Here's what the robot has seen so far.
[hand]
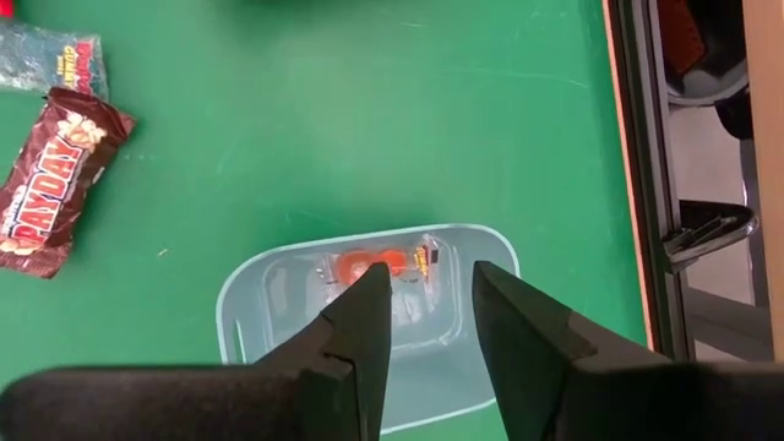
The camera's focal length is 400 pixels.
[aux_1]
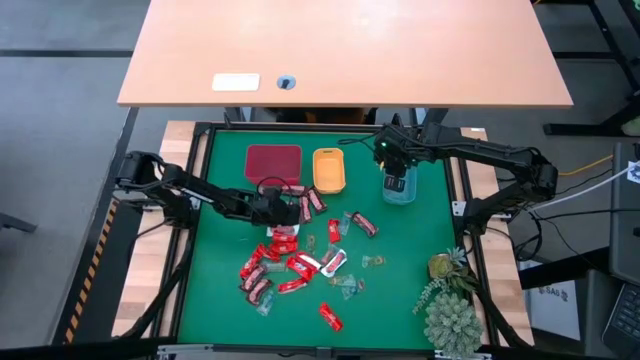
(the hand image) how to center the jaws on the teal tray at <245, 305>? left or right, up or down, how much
That's 8.8 cm to the left and 6.2 cm down.
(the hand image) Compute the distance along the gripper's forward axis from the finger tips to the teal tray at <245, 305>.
I'd say 8.6 cm.
